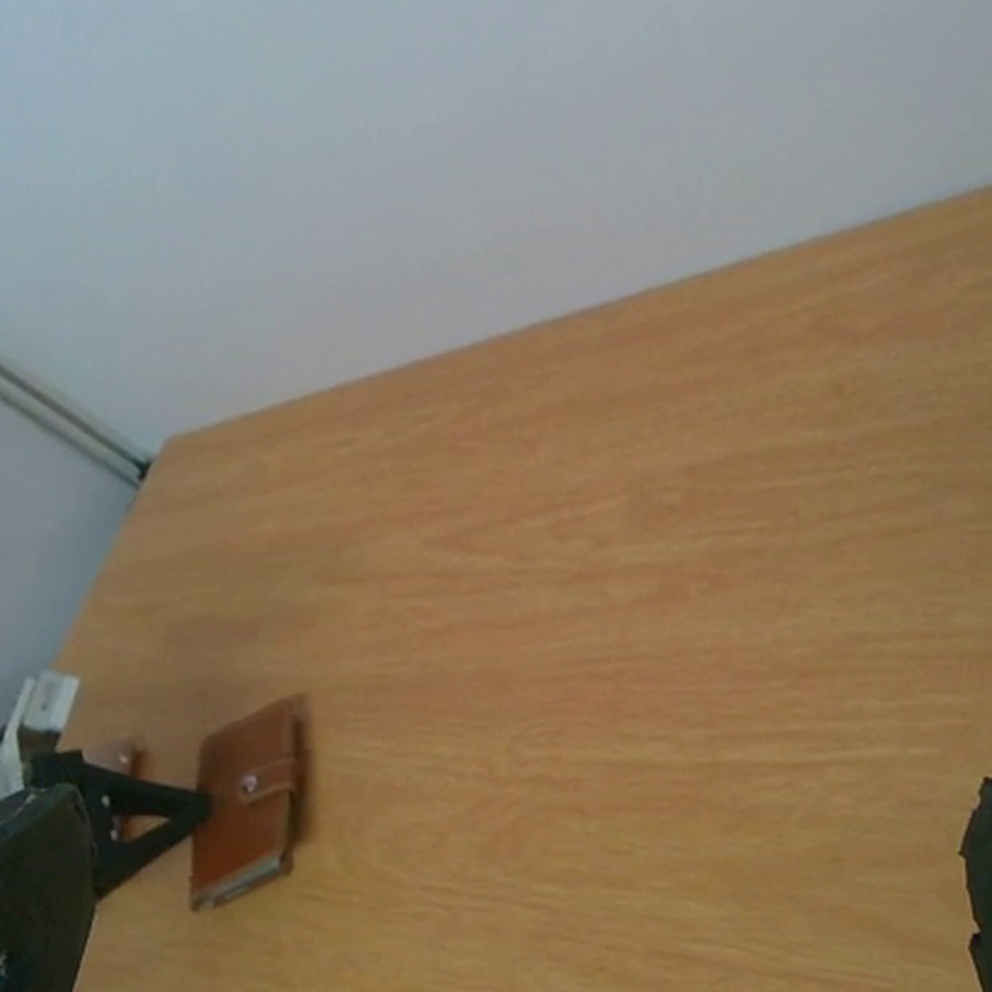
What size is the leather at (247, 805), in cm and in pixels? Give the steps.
Real size ≈ 10.9 cm
Endpoints: (242, 892), (254, 715)
Size in pixels = √((254 - 242)² + (892 - 715)²) = 177 px
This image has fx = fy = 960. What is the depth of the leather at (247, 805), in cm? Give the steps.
Depth = focal length · real size / size in pixels = 960 · 10.9 / 177 = 59.1 cm
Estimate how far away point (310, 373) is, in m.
0.796
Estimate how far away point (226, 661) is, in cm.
67.2
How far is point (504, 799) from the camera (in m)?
0.466
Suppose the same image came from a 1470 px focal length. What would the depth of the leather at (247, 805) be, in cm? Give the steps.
Depth = focal length · real size / size in pixels = 1470 · 10.9 / 177 = 90.5 cm
